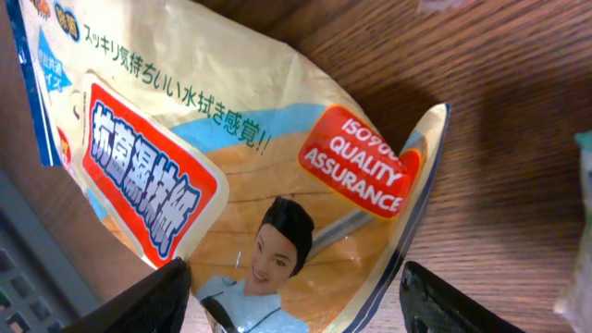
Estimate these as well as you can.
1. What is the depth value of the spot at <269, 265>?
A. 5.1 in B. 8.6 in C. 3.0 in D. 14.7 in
C
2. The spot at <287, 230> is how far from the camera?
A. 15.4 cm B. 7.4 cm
B
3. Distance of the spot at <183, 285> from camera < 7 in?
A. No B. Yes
B
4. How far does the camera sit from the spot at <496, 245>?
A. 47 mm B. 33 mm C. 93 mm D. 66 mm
C
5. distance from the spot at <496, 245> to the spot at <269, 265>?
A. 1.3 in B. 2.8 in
B
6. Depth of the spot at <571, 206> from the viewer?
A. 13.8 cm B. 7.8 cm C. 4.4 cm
B
